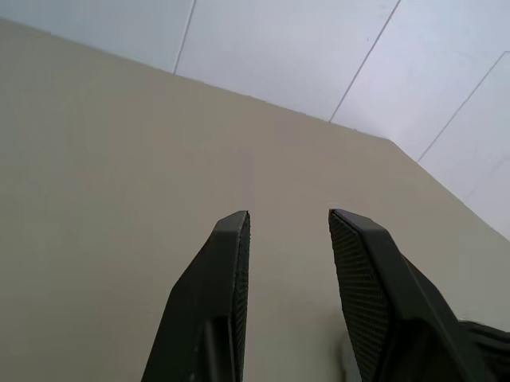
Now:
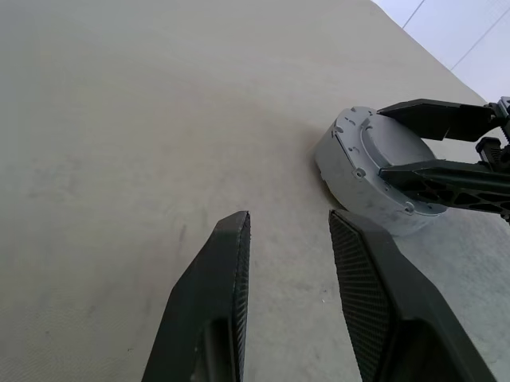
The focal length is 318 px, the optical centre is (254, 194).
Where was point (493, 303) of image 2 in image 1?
out of view
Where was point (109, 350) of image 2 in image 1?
out of view
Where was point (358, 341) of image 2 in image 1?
on the gripper
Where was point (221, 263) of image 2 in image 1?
on the gripper
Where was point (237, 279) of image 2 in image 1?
on the gripper
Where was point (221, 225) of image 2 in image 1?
on the gripper
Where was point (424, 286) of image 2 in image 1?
on the gripper
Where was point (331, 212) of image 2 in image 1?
on the gripper
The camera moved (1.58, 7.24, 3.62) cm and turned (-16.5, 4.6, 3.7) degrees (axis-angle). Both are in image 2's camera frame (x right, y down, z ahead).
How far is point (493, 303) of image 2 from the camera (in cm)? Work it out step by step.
Same point in image 1: out of view, so can't triangulate
Depth by eye ~ 21.7 cm
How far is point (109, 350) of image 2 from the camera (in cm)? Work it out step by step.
Same point in image 1: out of view, so can't triangulate
Depth by eye ~ 11.2 cm
